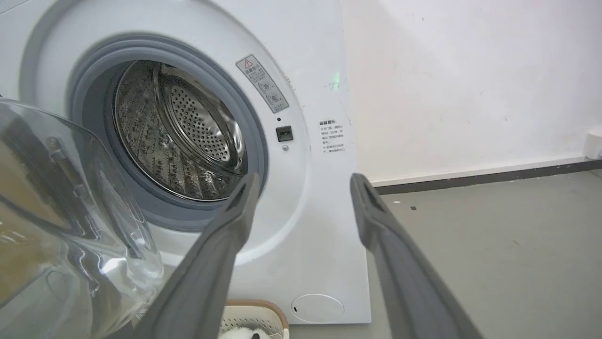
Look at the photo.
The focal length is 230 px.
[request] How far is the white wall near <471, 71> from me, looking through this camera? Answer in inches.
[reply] about 26.3 in
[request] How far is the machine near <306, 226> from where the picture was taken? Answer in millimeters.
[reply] about 388 mm
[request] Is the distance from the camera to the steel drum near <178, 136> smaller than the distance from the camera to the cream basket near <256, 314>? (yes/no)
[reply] no
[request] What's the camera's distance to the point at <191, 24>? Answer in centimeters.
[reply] about 28.0 cm
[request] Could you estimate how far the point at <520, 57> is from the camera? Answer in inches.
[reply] about 25.0 in
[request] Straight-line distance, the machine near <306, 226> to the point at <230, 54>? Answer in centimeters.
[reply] about 27.9 cm
